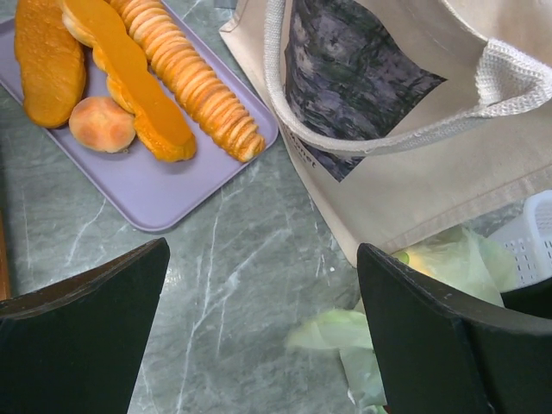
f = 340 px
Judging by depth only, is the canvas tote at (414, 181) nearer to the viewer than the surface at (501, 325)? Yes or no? no
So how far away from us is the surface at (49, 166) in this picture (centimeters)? 36.3 cm.
